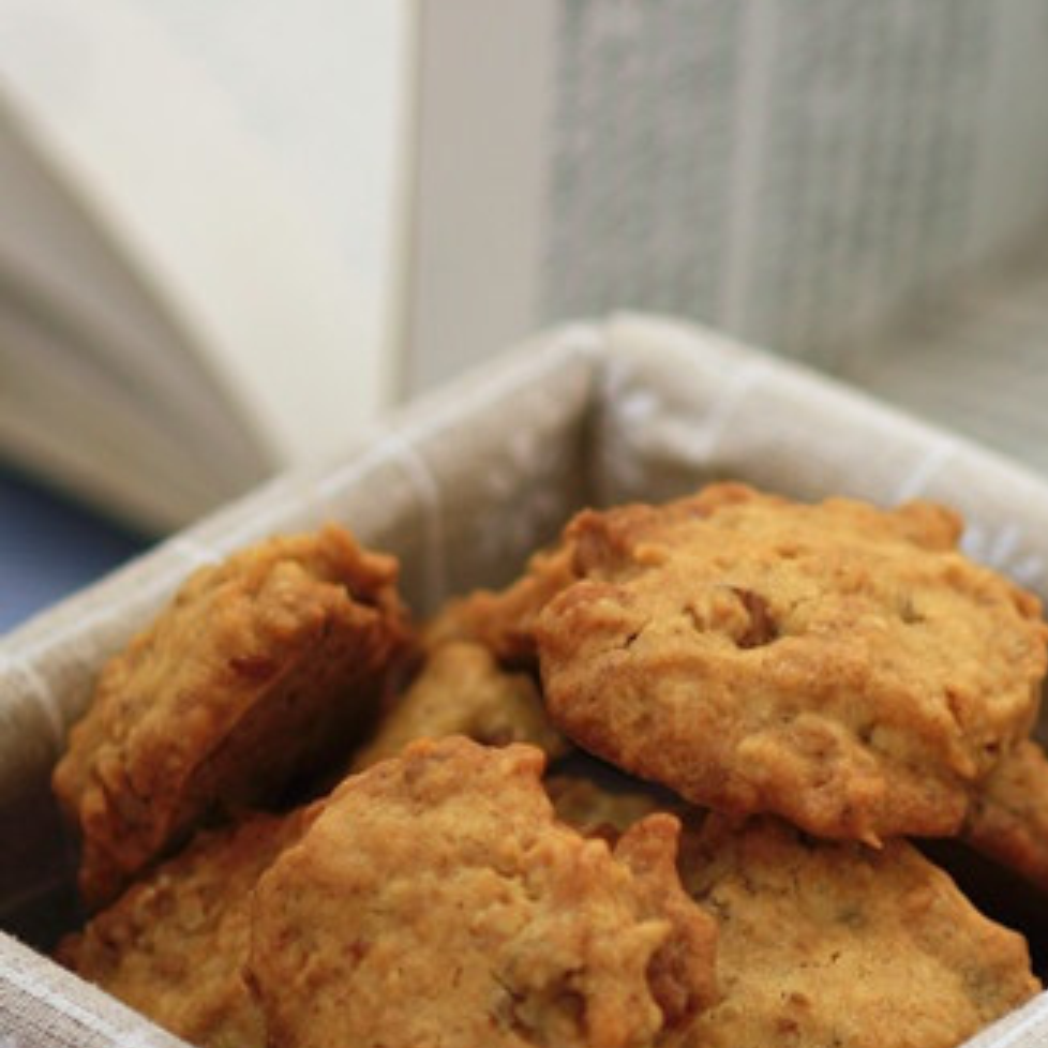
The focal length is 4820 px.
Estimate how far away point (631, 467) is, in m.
0.634
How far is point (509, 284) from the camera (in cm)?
73.3
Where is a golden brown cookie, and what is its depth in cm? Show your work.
Position in the image: (795, 657)
Edge pixels: (532, 618), (1033, 695)
Span in the image = √((1033 − 532)² + (695 − 618)²) = 507 px
Real span ≈ 5.8 cm
Distance = focal length × real span ÷ span in the image = 4820 × 5.8 ÷ 507 = 55.1 cm
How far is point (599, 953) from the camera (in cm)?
51.6
